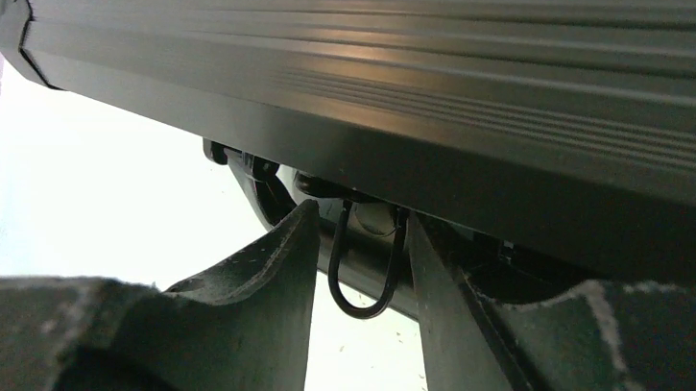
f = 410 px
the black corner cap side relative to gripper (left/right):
Left.
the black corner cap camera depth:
15.8cm.
